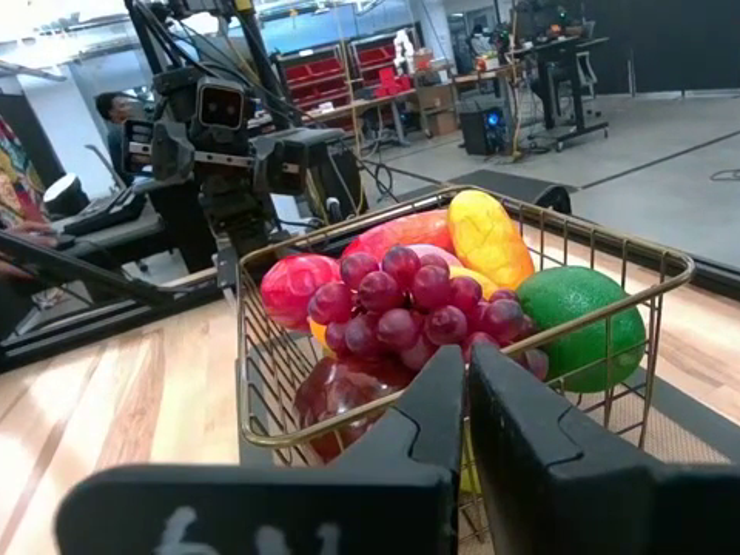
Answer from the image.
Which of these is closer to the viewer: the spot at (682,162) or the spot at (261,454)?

the spot at (261,454)

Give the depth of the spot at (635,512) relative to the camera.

4.3 centimetres

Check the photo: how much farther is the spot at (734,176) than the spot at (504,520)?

297.4 centimetres

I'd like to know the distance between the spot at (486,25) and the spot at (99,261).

486.0 centimetres

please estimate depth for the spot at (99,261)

109.2 centimetres

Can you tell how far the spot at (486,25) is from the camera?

490.6 centimetres

